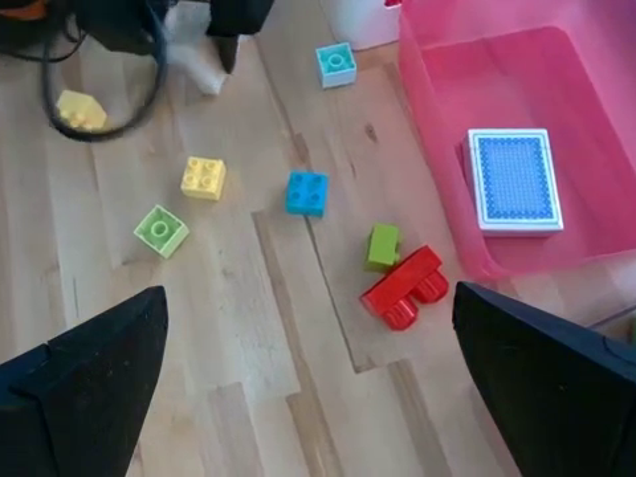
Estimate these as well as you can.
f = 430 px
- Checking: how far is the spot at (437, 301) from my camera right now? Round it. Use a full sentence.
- The distance from the camera to the spot at (437, 301) is 34cm.
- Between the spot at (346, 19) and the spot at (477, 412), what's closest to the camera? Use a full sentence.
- Of the spot at (346, 19) and the spot at (477, 412), the one in front from the camera's view is the spot at (477, 412).
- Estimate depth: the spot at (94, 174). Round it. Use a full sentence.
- In this image, the depth of the spot at (94, 174) is roughly 39cm.
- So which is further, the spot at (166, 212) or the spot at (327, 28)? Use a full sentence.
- Between the spot at (166, 212) and the spot at (327, 28), the more distant from the lens is the spot at (327, 28).
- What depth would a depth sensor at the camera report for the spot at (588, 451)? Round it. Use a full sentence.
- The scene depth at the spot at (588, 451) is 7cm.
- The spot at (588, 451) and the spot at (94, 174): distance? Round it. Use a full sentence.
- The distance from the spot at (588, 451) to the spot at (94, 174) is 42cm.
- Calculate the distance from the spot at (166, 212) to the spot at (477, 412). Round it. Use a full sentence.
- Measured in 3D, the distance from the spot at (166, 212) to the spot at (477, 412) is 29cm.
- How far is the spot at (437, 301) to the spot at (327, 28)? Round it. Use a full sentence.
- Going straight from the spot at (437, 301) to the spot at (327, 28) covers 29cm.
